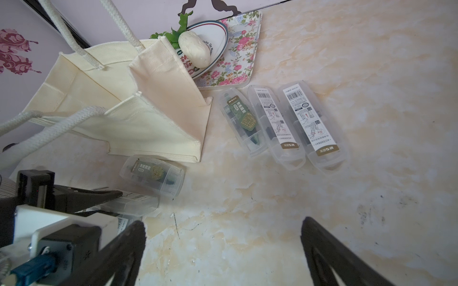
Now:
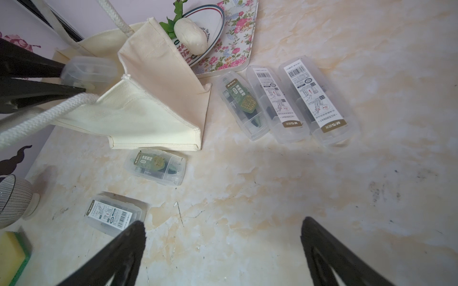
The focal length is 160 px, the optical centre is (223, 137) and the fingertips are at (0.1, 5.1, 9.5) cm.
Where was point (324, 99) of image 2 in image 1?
[319, 124]
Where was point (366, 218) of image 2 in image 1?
[354, 239]
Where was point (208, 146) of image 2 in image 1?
[207, 159]
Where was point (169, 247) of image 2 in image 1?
[164, 258]
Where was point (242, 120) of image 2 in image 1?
[242, 137]
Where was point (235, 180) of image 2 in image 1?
[233, 195]
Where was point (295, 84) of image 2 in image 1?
[293, 106]
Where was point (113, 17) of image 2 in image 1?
[125, 32]
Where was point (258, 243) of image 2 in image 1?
[253, 258]
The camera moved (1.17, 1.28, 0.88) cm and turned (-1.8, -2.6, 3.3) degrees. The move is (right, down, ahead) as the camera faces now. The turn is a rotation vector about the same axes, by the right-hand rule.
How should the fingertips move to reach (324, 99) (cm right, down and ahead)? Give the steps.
Match in image 1: (319, 124)
Lens distortion: small, but non-square pixels can throw off triangulation
Estimated depth ≈ 19.5 cm
Right of the camera ≈ 12.4 cm
Down from the camera ≈ -4.3 cm
Offset = (right, down, depth) - fingertips = (12.4, -4.3, 19.5) - (0.1, 5.1, 9.5) = (12.3, -9.4, 10.0) cm
Between the fingers? no
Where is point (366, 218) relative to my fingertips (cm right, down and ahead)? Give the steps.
Match in image 1: (354, 239)
Lens distortion: small, but non-square pixels can throw off triangulation
Estimated depth ≈ 15.4 cm
Right of the camera ≈ 13.8 cm
Down from the camera ≈ 7.3 cm
Offset = (right, down, depth) - fingertips = (13.8, 7.3, 15.4) - (0.1, 5.1, 9.5) = (13.7, 2.2, 5.9) cm
Between the fingers? no
